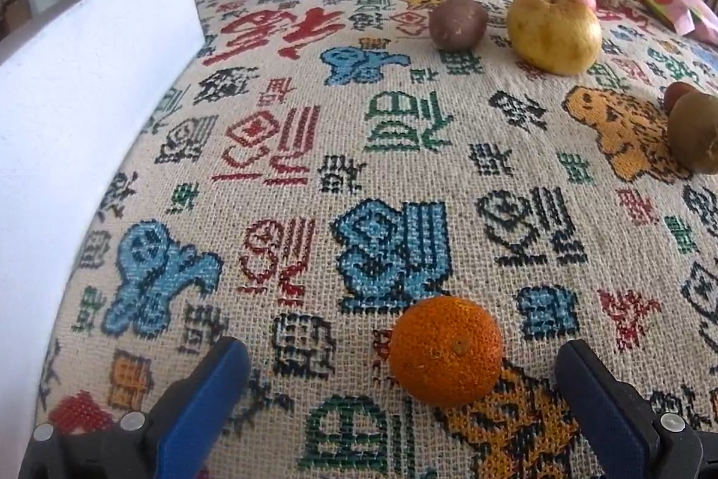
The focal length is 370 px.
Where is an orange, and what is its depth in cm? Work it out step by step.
Location: (445, 351)
Edges: (389, 343), (501, 360)
Size in pixels = sqrt((501 - 389)**2 + (360 - 343)**2) = 113 px
Physical size ~ 3.0 cm
Distance = focal length * physical size / size in pixels = 370 * 3.0 / 113 = 9.8 cm
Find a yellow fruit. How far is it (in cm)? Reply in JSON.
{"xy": [553, 33], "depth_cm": 18.7}
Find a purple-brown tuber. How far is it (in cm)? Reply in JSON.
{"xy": [457, 24], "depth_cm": 19.9}
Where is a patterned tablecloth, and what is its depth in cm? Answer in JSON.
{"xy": [405, 177], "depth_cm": 15.6}
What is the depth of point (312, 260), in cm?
13.2
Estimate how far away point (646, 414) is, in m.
0.07
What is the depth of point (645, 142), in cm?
17.6
